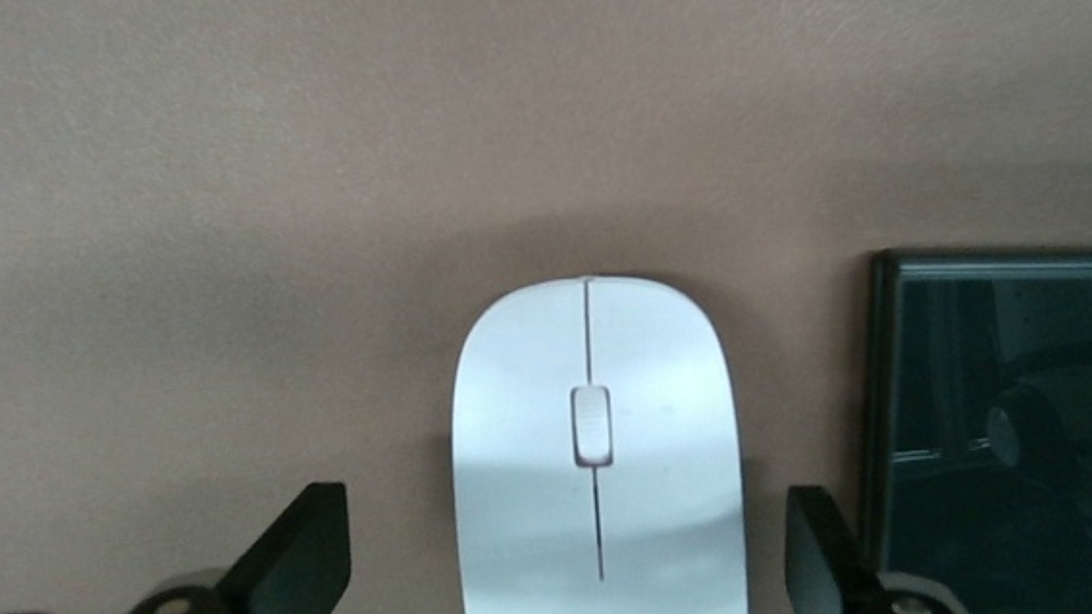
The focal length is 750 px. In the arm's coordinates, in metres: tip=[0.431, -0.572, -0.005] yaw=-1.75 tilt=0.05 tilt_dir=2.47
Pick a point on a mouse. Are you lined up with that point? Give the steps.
Mouse: at (594, 424)
Spot straight below the gripper: (567, 530)
Gap right in the picture ~ 0.007 m
Gap up in the picture ~ 0.032 m
Picture right, in the arm's axes = (cos(yaw), sin(yaw)) = (cos(-1.75), sin(-1.75)) = (-0.178, -0.984)
Picture up, in the arm's axes = (-sin(yaw), cos(yaw)) = (0.984, -0.178)
Move = gap right * picture right + gap up * picture up = 0.007 * (-0.178, -0.984) + 0.032 * (0.984, -0.178) = (0.030, -0.013) m
New position = tip + move = (0.431, -0.572) + (0.030, -0.013) = (0.461, -0.585) m
Length of the move = sqrt(0.030**2 + (-0.013)**2) = 0.033 m
Lined up (within 0.02 m)? 0.033 >= 0.02, so no
